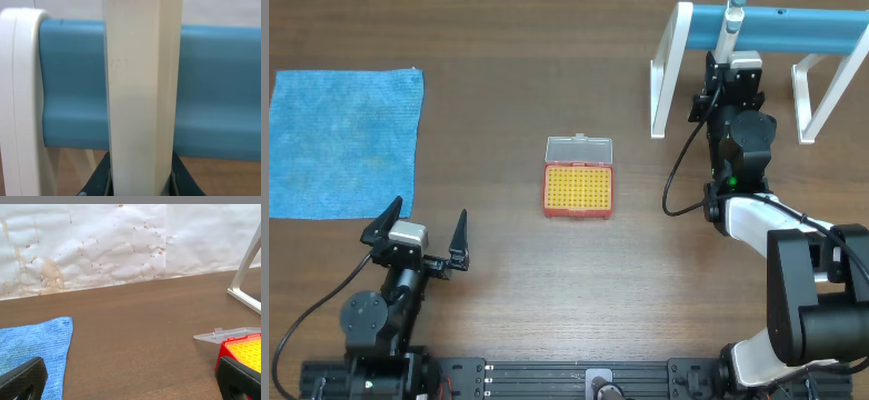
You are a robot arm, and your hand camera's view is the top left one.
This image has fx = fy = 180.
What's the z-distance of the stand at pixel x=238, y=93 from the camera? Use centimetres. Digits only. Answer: 8.2
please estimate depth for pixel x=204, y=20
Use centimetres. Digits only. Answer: 33.8
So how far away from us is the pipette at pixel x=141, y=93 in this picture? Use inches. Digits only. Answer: 2.3
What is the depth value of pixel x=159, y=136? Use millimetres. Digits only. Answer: 64
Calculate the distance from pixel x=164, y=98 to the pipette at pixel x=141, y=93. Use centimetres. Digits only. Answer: 0.9
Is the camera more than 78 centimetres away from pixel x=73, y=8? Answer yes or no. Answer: No.
